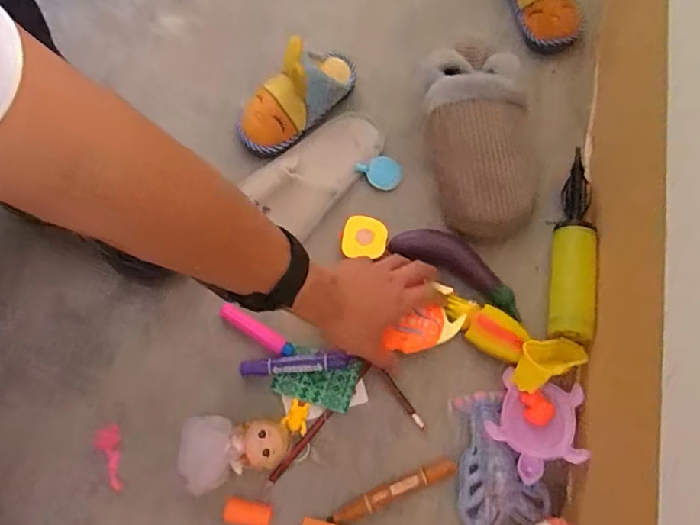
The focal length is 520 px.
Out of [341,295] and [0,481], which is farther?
[0,481]

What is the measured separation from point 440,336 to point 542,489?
17.1 cm

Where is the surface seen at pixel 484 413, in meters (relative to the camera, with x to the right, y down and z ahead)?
(0.136, 0.153, 0.522)

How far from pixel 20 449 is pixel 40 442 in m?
0.018

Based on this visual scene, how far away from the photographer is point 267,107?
2.042 feet

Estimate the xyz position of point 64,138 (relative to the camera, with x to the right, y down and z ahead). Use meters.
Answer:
(-0.137, -0.059, 0.247)

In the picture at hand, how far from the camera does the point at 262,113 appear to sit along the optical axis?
24.45 inches

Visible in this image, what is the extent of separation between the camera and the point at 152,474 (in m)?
0.514

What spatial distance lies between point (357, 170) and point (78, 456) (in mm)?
430

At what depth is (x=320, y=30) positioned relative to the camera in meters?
0.764

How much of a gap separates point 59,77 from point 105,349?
38.8cm

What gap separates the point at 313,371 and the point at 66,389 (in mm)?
267

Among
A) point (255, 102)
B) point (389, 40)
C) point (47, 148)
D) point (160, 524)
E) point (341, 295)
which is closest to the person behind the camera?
point (47, 148)

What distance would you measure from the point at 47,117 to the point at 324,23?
60.9 centimetres

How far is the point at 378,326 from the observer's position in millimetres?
471

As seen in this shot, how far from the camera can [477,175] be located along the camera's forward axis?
0.577 m

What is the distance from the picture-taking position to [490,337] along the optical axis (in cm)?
53.5

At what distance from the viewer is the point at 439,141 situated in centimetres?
57.8

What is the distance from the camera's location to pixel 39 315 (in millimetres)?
585

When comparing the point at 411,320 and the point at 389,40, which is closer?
the point at 411,320

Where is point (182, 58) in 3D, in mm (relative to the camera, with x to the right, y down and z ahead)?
(-235, -285, 720)

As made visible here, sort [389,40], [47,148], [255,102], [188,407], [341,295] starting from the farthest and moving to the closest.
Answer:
1. [389,40]
2. [255,102]
3. [188,407]
4. [341,295]
5. [47,148]

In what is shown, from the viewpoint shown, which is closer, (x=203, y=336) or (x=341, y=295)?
(x=341, y=295)
